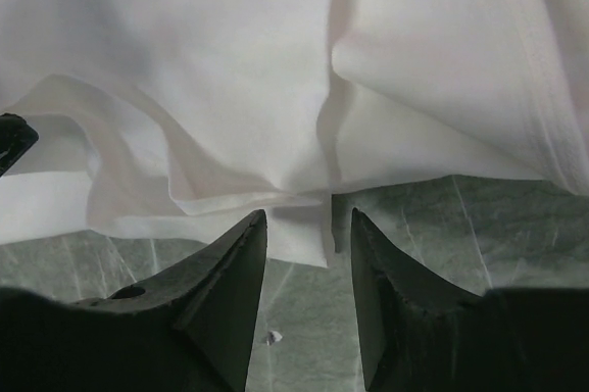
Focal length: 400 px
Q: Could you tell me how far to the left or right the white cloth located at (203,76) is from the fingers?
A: Left by 1.6 inches
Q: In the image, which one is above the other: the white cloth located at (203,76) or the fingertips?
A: The white cloth located at (203,76)
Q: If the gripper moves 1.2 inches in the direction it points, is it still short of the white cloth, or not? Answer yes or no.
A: Yes
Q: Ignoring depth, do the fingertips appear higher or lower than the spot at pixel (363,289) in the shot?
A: Higher
